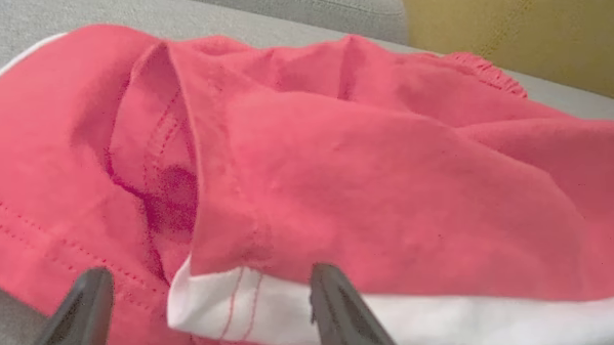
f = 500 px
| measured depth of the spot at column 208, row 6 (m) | 0.318 |
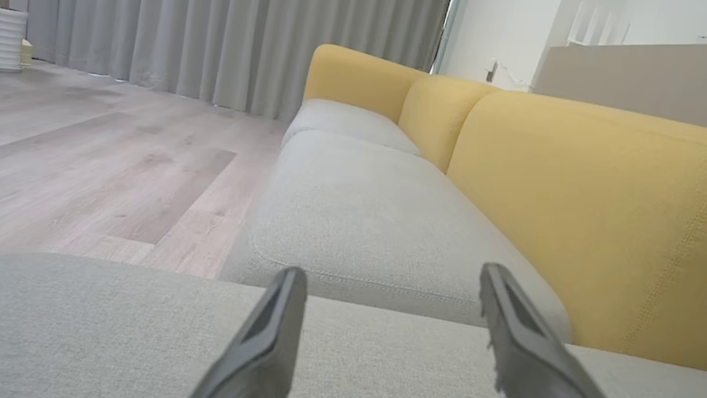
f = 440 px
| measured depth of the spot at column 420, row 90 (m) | 2.516 |
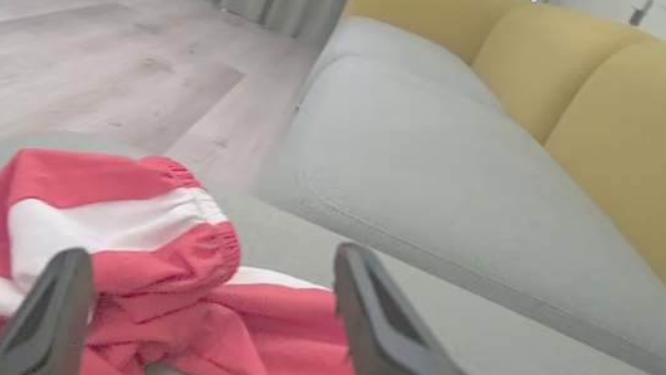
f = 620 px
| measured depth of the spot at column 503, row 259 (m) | 0.732 |
